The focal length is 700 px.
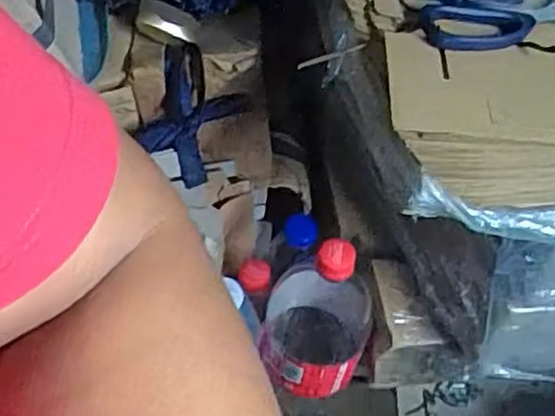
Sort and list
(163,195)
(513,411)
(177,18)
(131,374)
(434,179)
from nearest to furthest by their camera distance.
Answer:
1. (131,374)
2. (163,195)
3. (434,179)
4. (177,18)
5. (513,411)

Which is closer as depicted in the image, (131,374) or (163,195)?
(131,374)

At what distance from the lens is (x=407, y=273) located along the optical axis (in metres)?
0.641

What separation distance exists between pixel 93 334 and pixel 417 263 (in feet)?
1.508

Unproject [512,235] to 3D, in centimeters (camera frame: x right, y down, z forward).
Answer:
(14.3, 1.6, 43.1)

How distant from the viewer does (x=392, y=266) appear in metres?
0.649

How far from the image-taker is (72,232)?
203mm

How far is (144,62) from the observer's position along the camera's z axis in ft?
1.791

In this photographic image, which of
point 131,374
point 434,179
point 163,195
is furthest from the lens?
point 434,179

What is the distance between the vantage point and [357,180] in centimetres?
68.0

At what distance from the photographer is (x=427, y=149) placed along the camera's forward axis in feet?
1.372

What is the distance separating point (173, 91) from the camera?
22.35 inches

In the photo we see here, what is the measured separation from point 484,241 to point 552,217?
0.154 m

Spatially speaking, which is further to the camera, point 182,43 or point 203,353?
point 182,43

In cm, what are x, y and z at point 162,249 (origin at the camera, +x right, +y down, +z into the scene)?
(-3.7, 1.3, 22.8)

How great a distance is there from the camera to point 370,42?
18.26 inches

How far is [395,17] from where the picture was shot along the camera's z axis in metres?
0.464

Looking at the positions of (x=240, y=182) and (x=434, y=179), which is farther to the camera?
(x=240, y=182)

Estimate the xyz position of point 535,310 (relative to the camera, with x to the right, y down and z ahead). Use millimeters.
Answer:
(193, 77, 536)

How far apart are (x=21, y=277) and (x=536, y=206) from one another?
0.344 metres

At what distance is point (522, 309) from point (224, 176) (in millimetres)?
287

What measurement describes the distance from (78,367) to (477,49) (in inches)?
13.50
